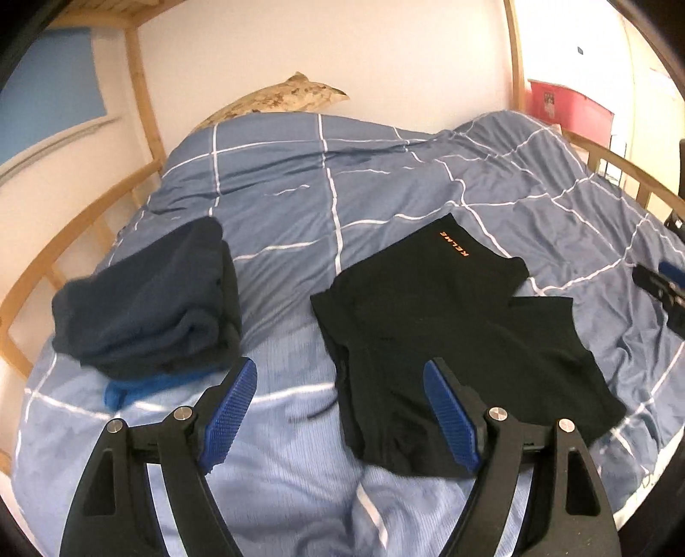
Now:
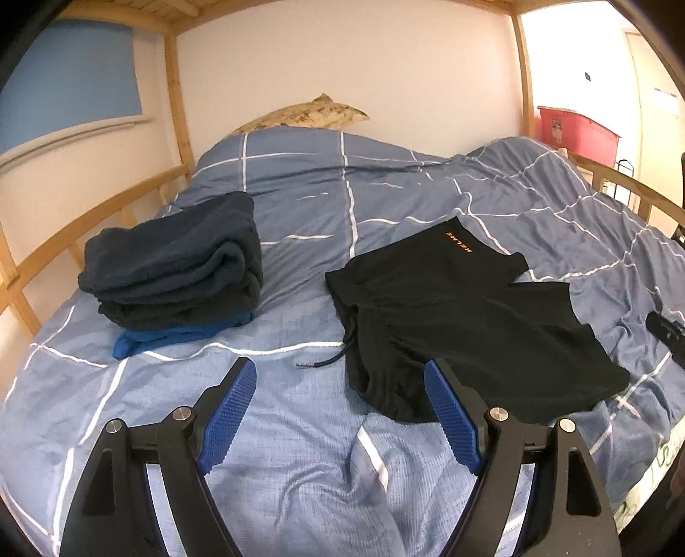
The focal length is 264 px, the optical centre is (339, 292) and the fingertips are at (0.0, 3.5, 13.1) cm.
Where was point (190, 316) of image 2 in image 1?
[171, 368]
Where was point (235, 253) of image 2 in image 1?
[203, 321]
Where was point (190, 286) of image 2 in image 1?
[164, 350]
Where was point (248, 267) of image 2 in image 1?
[223, 320]
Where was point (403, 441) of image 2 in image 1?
[401, 499]
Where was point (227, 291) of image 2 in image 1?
[204, 347]
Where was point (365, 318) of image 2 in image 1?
[357, 355]
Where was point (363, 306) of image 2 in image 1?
[354, 342]
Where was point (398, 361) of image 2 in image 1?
[394, 411]
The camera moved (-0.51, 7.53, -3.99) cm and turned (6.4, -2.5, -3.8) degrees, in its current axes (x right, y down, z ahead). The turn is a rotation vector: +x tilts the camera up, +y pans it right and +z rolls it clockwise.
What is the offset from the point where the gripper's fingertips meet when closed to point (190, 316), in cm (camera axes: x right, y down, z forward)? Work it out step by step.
Same point in image 1: (171, 368)
Lens distortion: too large to triangulate
Depth ≈ 29.4 cm
Right of the camera ≈ -18.9 cm
Down from the camera ≈ 3.1 cm
From the fingertips = (right, down, depth) - fingertips = (-18.9, 3.1, 29.4) - (0.0, 3.5, 13.1) = (-18.9, -0.4, 16.3) cm
Between the fingers? no
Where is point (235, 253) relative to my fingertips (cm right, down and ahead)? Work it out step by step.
Same point in image 1: (203, 321)
Lens distortion: significant, but it mostly cancels in the depth
Without the rotation = (203, 321) rotated by (-6.4, 2.5, 3.8) degrees = (213, 342)
Disparity in y = 342 - 253 = 89 px
Pixels from centre = 342 - 292 = 50 px
Depth = (focal length × move down - pixels from centre × move ahead) / disparity = (264 × 7.53 - 50 × (-3.99)) / 89 = (1987.92 - (-199.5)) / 89 = 2187.42 / 89 = 24.6 cm
Right of the camera ≈ -10.3 cm
Down from the camera ≈ -3.9 cm
From the fingertips = (right, down, depth) - fingertips = (-10.3, -3.9, 24.6) - (0.0, 3.5, 13.1) = (-10.3, -7.4, 11.5) cm
Between the fingers? no
